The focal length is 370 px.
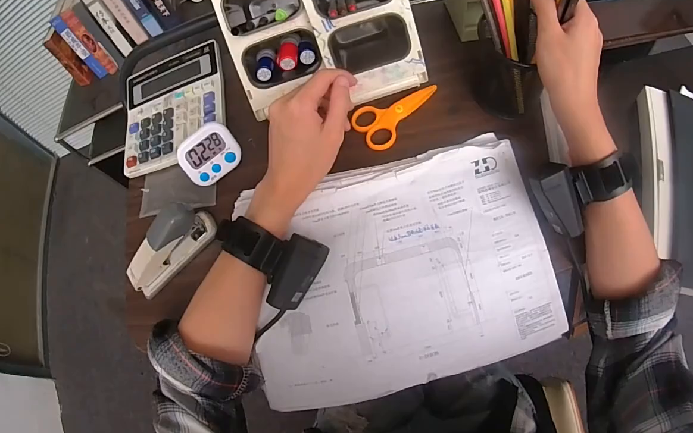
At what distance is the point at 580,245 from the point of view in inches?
11.52

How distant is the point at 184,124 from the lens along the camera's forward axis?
0.409 metres

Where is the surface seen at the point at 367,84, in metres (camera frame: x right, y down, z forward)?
(0.022, -0.139, 0.370)

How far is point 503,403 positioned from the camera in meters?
0.428

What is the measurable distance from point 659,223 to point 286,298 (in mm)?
451

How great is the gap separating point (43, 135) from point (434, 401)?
1786mm

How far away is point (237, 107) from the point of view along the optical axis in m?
0.427

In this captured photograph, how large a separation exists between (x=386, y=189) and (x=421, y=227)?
5.0 cm

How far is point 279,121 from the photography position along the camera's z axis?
0.308 m

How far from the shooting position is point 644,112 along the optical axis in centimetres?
39.6

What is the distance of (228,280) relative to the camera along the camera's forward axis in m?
0.302

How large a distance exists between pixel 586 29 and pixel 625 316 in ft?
0.819

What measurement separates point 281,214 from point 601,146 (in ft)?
0.935

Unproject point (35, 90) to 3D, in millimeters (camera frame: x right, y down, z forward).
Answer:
(-1244, -434, 985)

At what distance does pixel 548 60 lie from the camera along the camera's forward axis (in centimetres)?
24.1

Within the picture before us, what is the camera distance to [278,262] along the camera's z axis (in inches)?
12.52

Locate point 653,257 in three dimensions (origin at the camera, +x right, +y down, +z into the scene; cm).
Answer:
(26.7, 4.8, 23.7)

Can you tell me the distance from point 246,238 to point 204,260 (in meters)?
0.101
